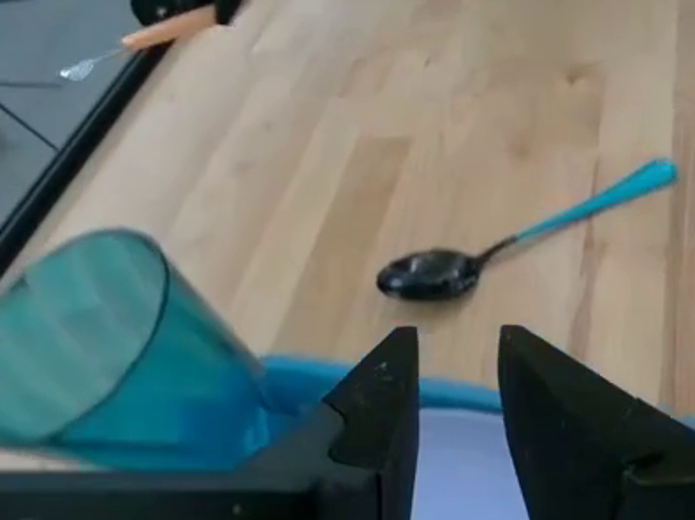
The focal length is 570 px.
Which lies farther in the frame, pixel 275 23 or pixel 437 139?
pixel 275 23

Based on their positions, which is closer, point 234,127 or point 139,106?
point 234,127

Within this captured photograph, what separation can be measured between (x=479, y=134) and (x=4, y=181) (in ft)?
8.265

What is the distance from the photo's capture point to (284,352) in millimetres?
380

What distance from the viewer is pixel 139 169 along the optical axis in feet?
1.843

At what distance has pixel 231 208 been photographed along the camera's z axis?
18.97 inches

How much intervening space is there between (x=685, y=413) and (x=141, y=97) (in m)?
0.596

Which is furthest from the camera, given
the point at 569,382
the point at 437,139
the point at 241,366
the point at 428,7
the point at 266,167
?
the point at 428,7

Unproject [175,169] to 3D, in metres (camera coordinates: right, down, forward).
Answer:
(-0.157, -0.083, 0.542)

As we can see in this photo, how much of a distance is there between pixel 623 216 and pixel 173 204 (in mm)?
366

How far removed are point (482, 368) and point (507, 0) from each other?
1.178 ft

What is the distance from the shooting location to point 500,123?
16.68 inches

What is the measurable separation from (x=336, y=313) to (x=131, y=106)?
1.303 ft

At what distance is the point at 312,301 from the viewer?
1.298 ft

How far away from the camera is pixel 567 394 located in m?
0.073

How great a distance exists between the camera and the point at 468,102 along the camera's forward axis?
17.75 inches

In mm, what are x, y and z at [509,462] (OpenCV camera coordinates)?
(83, 104, 284)

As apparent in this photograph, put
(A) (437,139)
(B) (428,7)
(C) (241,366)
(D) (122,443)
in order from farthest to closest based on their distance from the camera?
(B) (428,7) → (A) (437,139) → (C) (241,366) → (D) (122,443)

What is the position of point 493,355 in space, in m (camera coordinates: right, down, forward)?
(0.085, 0.055, 0.323)

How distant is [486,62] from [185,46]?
371 millimetres

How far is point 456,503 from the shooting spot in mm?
284

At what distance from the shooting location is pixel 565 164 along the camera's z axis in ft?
1.248

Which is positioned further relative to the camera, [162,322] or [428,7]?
[428,7]
